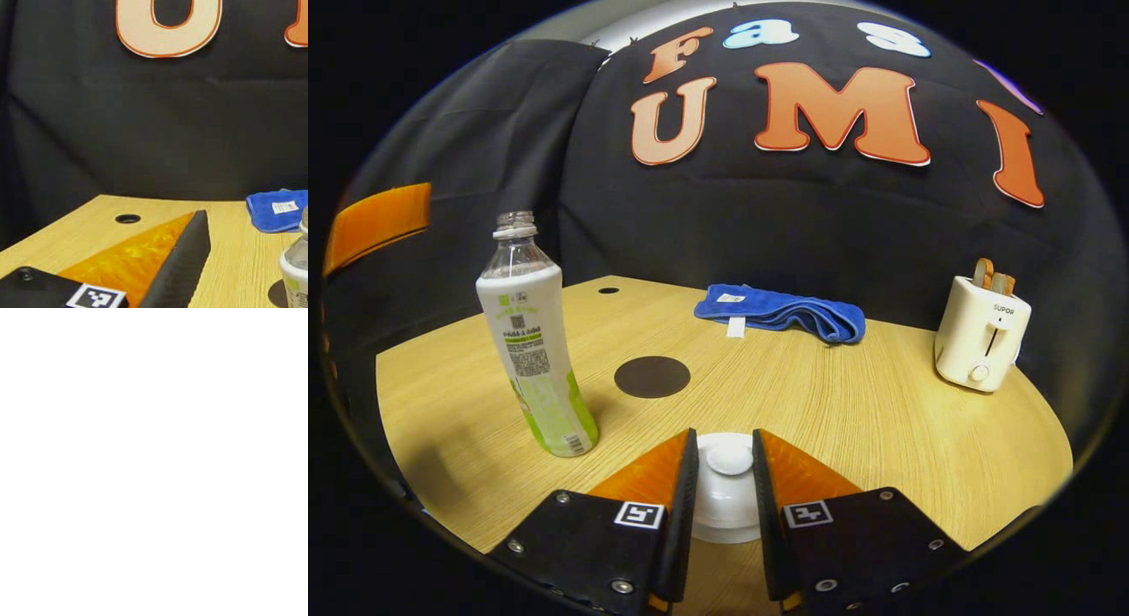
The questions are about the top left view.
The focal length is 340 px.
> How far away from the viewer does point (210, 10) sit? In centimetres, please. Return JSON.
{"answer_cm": 60.4}
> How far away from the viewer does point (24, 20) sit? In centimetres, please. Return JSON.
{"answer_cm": 79.4}
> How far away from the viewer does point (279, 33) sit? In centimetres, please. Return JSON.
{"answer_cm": 56.1}
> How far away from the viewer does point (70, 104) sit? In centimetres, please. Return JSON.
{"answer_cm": 79.7}
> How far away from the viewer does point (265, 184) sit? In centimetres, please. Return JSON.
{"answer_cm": 68.3}
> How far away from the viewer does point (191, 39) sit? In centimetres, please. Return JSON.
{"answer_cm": 63.8}
